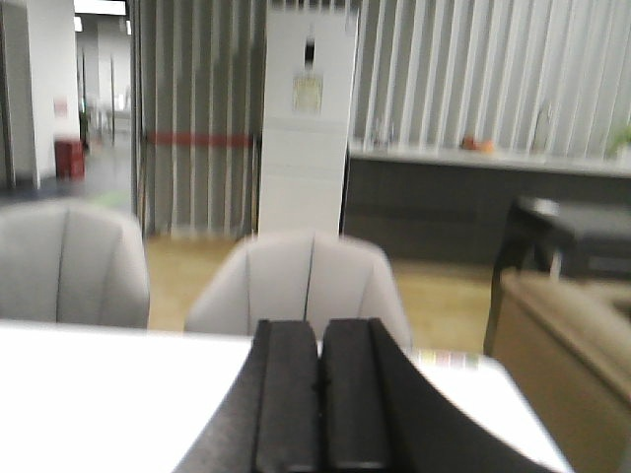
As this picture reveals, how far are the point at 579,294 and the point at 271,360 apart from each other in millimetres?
1720

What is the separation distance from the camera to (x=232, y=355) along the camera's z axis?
907 millimetres

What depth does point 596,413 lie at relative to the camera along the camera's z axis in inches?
47.70

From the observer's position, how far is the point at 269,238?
118.2cm

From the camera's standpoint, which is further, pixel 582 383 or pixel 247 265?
pixel 582 383

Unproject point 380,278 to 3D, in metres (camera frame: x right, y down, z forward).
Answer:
(0.153, 0.120, 1.095)

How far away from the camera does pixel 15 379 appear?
78.1 centimetres

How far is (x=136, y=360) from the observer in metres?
0.865

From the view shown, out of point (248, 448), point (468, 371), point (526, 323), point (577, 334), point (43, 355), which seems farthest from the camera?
point (526, 323)

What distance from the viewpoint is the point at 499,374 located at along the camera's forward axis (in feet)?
3.014

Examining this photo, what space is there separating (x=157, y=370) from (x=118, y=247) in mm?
476

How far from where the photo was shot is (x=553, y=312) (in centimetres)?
152.3

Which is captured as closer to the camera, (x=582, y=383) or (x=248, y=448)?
(x=248, y=448)

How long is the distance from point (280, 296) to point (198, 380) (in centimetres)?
35.6

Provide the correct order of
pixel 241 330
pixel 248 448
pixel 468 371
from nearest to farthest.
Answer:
pixel 248 448 → pixel 468 371 → pixel 241 330

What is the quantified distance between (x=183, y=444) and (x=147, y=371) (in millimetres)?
203

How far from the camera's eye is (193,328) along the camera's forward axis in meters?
1.037

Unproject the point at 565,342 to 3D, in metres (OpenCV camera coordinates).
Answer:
(0.718, 0.333, 1.389)

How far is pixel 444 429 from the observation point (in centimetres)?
7.8

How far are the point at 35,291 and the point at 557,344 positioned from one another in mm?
1443

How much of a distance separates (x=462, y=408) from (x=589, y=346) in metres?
0.732

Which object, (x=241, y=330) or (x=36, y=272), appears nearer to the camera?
(x=241, y=330)

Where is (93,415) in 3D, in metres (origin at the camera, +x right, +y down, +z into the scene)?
(-0.320, 0.278, 0.715)
